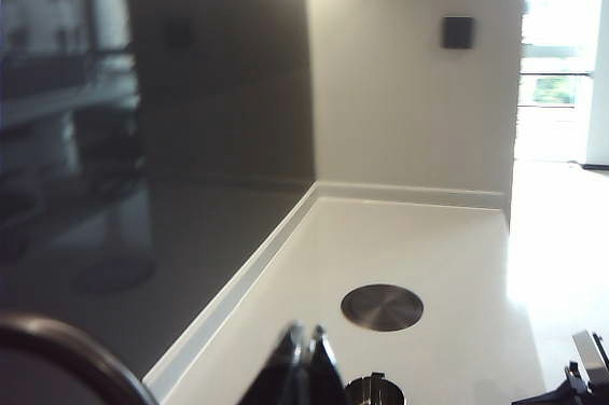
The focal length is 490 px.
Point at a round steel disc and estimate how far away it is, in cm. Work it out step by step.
Position in the image: (377, 307)
Endpoints: (341, 308), (423, 308)
Apparent span = 423 - 341 = 82 px
True span: about 16.7 cm
Depth = focal length * true span / apparent span = 490 * 16.7 / 82 = 99.8 cm
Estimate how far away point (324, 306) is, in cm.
101.0
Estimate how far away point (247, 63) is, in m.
1.070
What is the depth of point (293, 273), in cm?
114.9
